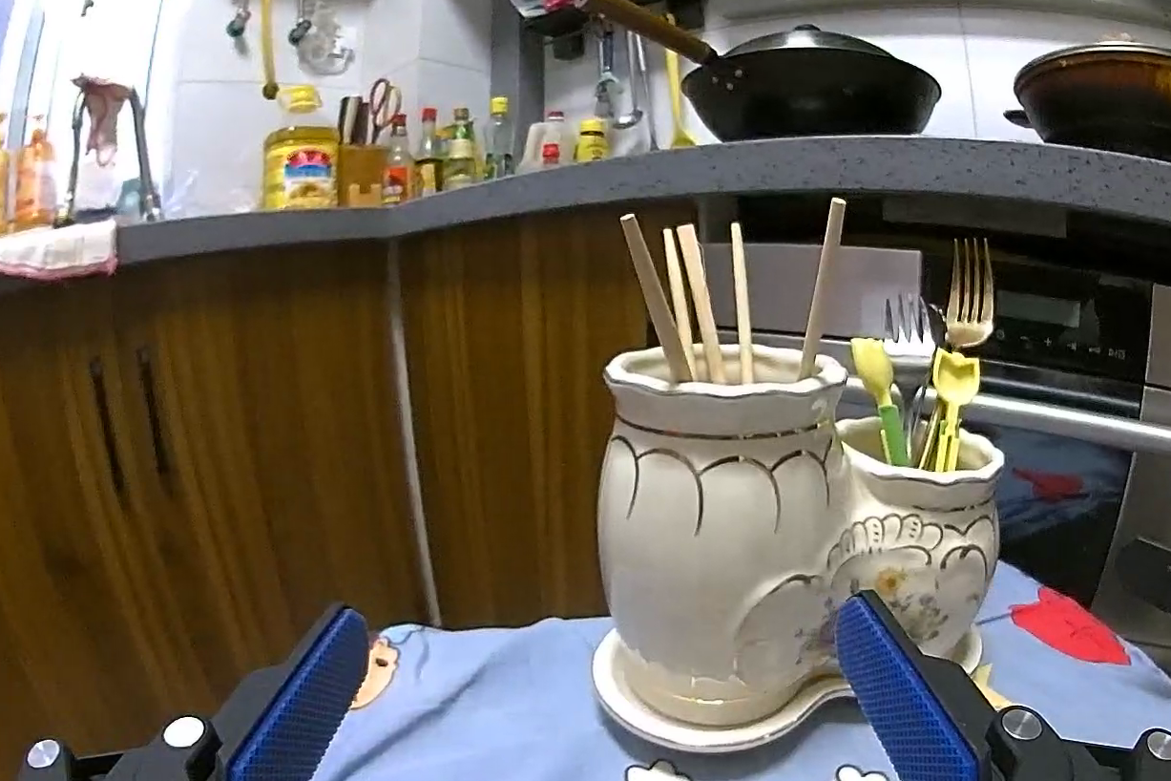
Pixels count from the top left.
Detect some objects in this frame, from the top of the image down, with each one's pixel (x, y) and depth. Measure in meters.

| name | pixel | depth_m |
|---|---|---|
| red scissors | [385, 98] | 1.024 |
| yellow cooking oil bottle | [300, 172] | 0.941 |
| metal fork | [969, 311] | 0.255 |
| metal fork | [905, 318] | 0.255 |
| yellow plastic fork | [955, 375] | 0.237 |
| white ceramic utensil holder | [736, 521] | 0.172 |

